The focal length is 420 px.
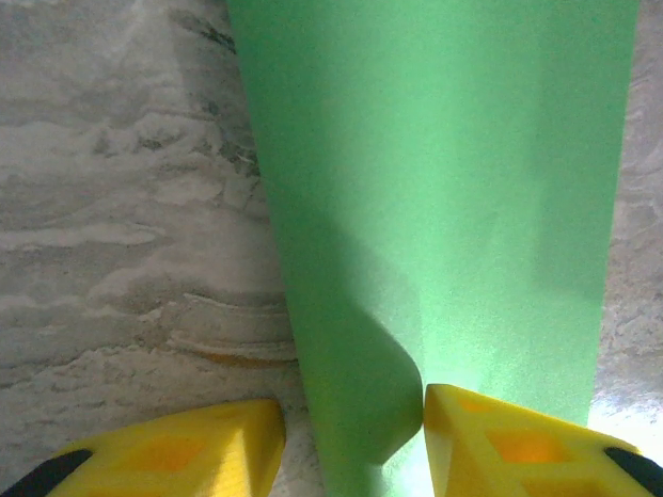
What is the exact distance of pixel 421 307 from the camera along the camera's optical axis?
9.0cm

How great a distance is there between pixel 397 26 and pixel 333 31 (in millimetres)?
12

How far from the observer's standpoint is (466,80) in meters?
0.08

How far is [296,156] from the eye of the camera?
0.07 metres

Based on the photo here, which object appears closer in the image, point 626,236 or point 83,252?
point 83,252

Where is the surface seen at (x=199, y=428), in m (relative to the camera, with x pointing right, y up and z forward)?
(-0.023, -0.031, 0.071)

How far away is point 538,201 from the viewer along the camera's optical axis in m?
0.10

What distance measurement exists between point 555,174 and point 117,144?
0.09 meters

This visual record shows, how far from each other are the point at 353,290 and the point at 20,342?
5.6cm

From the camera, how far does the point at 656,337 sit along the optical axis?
0.14 meters

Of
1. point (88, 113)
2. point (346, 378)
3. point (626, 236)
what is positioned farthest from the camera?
point (626, 236)

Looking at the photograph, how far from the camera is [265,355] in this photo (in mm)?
84

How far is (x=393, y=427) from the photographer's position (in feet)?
0.31

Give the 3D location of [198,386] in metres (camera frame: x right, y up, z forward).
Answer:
(-0.026, -0.027, 0.081)

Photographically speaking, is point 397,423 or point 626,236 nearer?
point 397,423

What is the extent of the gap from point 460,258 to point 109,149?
0.231 ft

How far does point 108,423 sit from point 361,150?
6.8cm

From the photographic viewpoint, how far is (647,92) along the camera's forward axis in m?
0.10

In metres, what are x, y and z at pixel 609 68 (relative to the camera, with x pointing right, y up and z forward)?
(0.063, 0.041, 0.094)

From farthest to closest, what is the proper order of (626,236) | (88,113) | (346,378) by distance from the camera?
(626,236) → (346,378) → (88,113)

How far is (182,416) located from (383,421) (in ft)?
0.14

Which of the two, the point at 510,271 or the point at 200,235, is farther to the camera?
the point at 510,271

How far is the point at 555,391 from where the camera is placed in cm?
12.4
